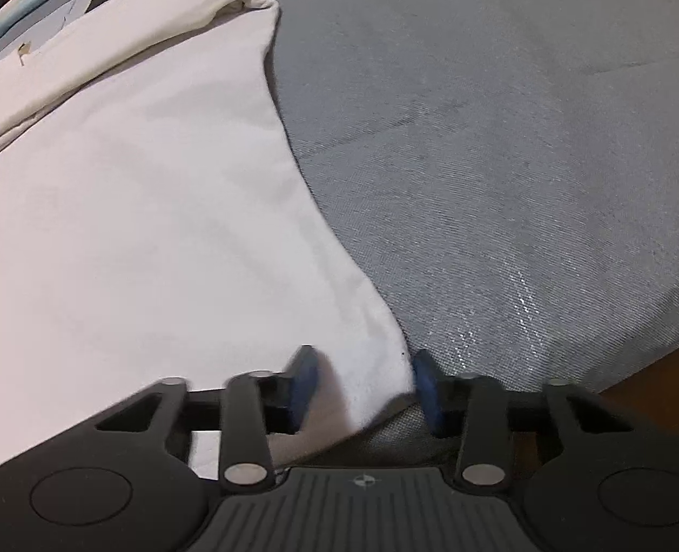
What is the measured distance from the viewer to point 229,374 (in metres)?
0.178

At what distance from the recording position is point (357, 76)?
23.2 cm

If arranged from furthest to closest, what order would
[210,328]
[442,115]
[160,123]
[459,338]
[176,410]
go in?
[160,123]
[442,115]
[210,328]
[459,338]
[176,410]

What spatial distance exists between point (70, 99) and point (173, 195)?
0.662 feet

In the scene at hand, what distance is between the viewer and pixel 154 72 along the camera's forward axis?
269mm

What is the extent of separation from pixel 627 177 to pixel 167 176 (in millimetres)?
269

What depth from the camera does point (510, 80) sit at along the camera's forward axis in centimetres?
21.3

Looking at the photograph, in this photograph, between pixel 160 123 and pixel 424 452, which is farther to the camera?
pixel 160 123

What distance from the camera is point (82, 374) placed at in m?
0.191

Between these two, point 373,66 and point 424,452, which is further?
point 373,66

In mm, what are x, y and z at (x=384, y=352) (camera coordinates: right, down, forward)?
(19, 32, 167)

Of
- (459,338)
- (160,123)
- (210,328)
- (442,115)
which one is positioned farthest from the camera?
(160,123)

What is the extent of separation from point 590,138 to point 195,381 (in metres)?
0.249

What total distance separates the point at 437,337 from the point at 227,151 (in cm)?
15.7

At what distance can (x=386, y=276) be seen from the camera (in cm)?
18.3

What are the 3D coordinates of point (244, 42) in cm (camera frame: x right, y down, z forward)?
(-7.3, -17.3, 26.0)

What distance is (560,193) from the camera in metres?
0.183

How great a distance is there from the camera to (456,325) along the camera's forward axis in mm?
170

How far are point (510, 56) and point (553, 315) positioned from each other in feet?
0.568

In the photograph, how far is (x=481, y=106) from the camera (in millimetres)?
209

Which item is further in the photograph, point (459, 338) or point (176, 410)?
point (459, 338)

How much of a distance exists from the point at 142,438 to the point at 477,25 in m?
0.301

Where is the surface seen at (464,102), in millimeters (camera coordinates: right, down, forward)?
(72, -100, 212)
